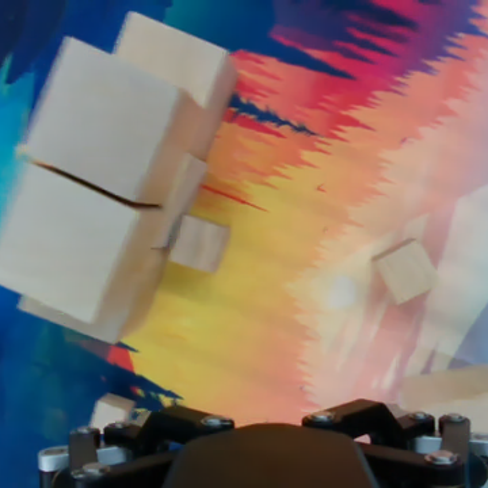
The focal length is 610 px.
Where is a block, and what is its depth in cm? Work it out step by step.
Position in the image: (114, 119)
Opposite edges: (42, 93), (184, 156)
Size in the image = sqrt((184 - 42)^2 + (156 - 93)^2) = 155 px
Physical size: about 7.7 cm
Depth = focal length * physical size / size in the image = 610 * 7.7 / 155 = 30.3 cm
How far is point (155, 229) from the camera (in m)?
0.339
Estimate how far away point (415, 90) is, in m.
0.395
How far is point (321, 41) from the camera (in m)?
0.397
